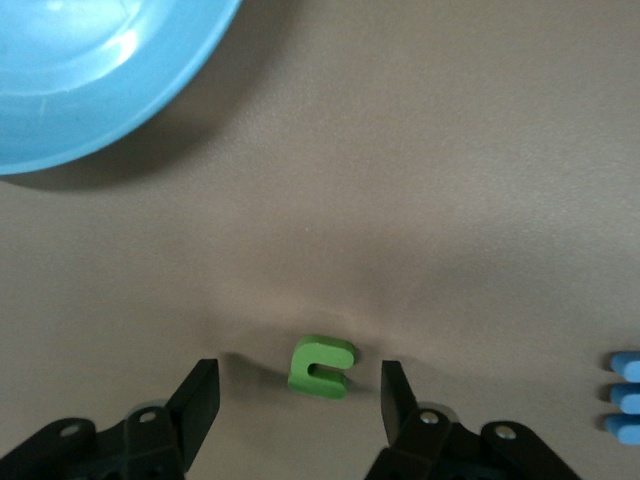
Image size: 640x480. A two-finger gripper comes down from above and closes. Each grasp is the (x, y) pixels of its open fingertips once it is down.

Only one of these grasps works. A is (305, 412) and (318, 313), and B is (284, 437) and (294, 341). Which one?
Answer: A

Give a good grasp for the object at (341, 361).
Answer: [[265, 352], [376, 375]]

